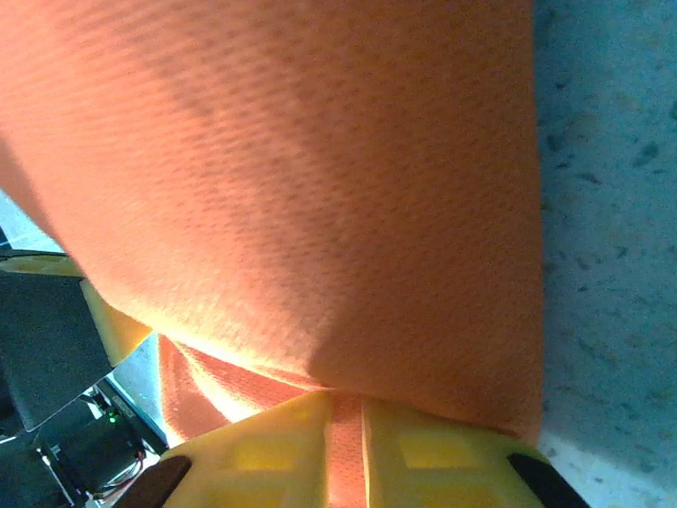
Range to the point at (452, 143)? Roughly is fine.

Approximately 6 cm.

So how far away from us is the point at (43, 404) in this picture? Roughly is fine.

Close to 14 cm.

Need depth of the point at (282, 98) from the camera. Roughly is fine.

Roughly 6 cm.

Compare the depth of the point at (637, 75) and the point at (308, 262); which is closer to the camera?

The point at (637, 75) is nearer.

What's the depth to the point at (59, 401)? Roughly is fine.

Around 15 cm.

